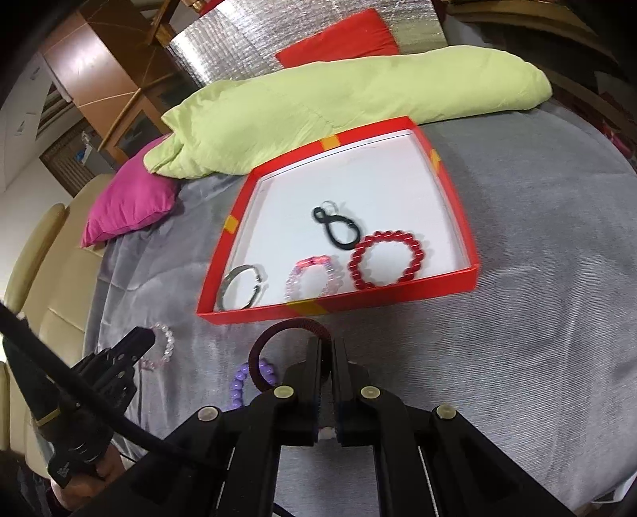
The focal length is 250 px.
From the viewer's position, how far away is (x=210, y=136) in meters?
0.378

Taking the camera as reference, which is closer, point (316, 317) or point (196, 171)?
point (316, 317)

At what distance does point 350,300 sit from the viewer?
17.8 centimetres

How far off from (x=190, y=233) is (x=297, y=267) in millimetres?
327

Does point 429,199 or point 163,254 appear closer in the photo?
point 429,199

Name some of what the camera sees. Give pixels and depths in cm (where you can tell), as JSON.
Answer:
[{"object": "clear pink bead bracelet", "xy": [161, 346]}, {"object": "dark maroon hair tie", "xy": [279, 346]}, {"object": "red box", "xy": [398, 296], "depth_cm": 17.0}, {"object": "red bead bracelet", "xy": [384, 259]}, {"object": "lime green quilt", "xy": [339, 107], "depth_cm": 32.5}, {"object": "purple bead bracelet", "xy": [239, 380]}]

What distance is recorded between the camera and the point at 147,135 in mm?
709

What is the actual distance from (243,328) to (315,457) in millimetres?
144

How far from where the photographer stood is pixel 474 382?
0.127 metres

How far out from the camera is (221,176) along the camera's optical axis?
1.613 ft

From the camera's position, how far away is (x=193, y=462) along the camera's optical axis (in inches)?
1.61

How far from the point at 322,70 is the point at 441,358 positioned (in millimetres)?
451

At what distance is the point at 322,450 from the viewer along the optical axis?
14.7cm

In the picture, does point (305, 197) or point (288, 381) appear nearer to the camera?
point (288, 381)

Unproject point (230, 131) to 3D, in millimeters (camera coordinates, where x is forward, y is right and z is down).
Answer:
(370, -171, -277)

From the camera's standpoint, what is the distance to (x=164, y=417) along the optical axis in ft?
0.735

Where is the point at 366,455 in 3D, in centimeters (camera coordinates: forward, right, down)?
(13.4, 2.9, 11.9)

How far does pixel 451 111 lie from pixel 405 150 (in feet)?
0.413
